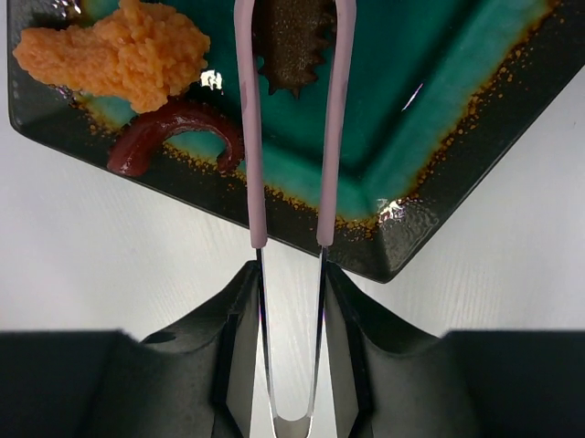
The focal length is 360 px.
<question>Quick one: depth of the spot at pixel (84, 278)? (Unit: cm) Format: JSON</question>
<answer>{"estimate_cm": 24.9}</answer>
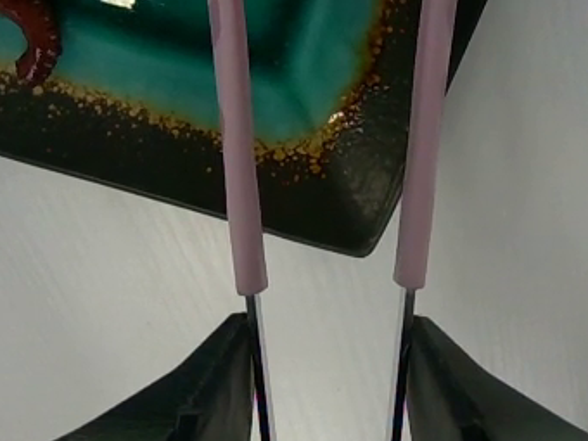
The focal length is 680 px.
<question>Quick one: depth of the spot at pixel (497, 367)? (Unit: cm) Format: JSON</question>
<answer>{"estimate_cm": 25.4}</answer>
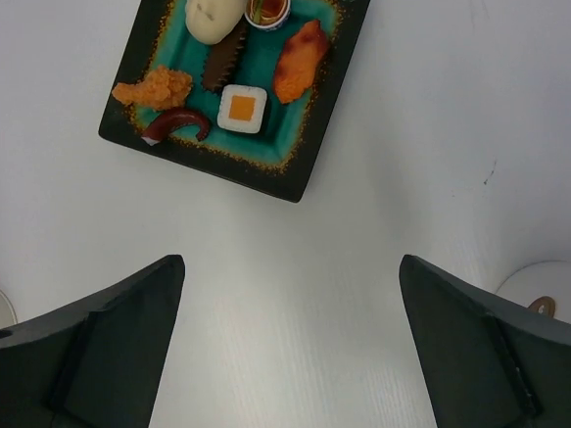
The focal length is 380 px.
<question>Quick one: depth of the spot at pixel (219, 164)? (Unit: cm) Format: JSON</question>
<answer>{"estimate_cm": 34.6}</answer>
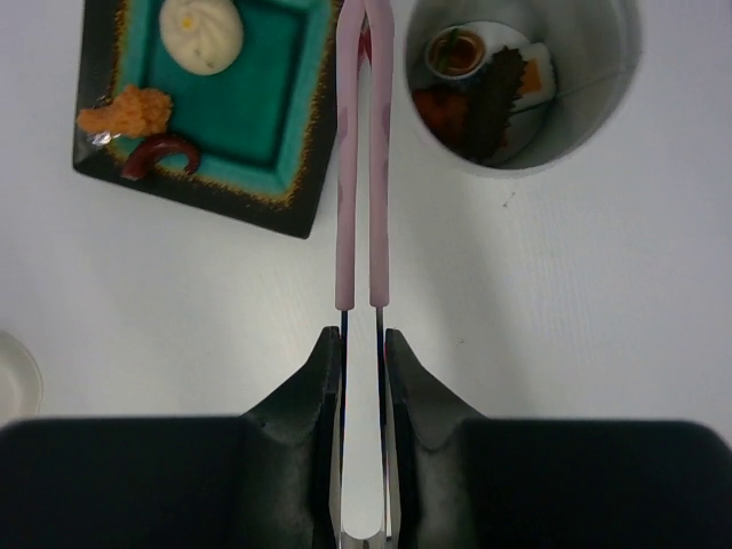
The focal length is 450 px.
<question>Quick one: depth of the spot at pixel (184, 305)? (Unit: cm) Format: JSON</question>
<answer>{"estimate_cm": 41.1}</answer>
